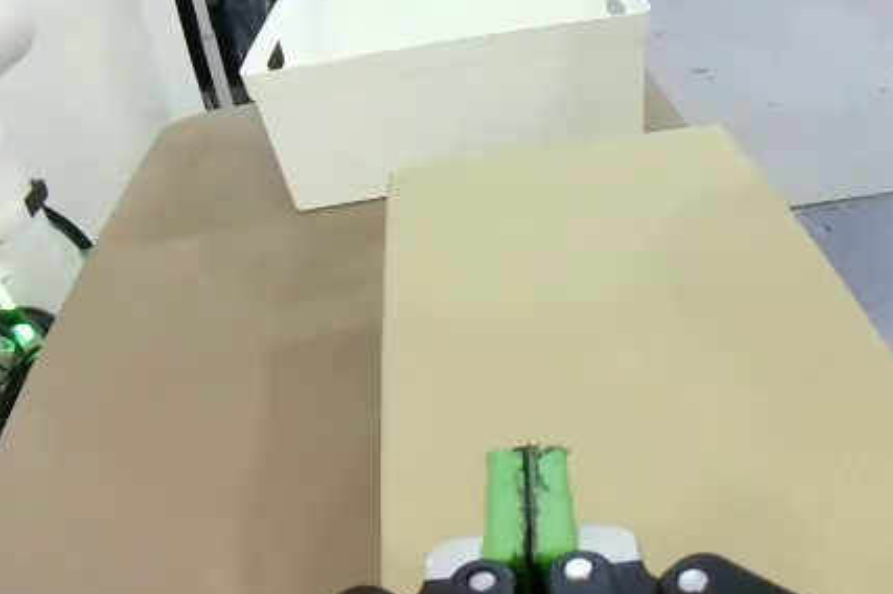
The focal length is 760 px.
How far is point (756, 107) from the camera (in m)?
2.909
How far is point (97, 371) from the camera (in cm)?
51.8
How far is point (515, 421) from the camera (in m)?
0.294
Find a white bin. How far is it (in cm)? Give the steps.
Location: (377, 76)
Edges: (260, 109), (646, 35)
Span in the image = sqrt((646 - 260)**2 + (109 - 35)**2) = 393 px
Physical span ~ 33.1 cm
Depth = focal length * physical span / span in the image = 760 * 33.1 / 393 = 64.0 cm
